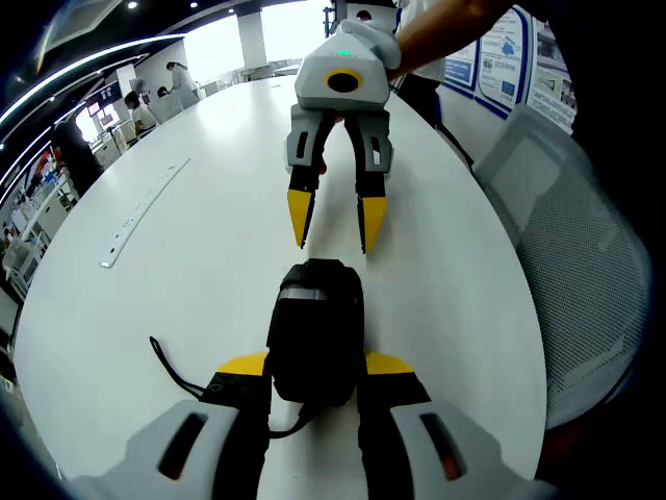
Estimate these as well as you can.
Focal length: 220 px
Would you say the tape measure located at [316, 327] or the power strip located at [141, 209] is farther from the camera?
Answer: power strip
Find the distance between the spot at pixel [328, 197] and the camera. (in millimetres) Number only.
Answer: 269
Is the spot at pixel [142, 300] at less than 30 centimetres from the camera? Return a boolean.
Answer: true
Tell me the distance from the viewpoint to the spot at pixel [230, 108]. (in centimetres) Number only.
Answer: 66.0
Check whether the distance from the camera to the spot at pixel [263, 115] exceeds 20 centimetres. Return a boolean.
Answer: true
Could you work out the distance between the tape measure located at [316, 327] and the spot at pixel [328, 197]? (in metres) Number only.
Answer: 0.207
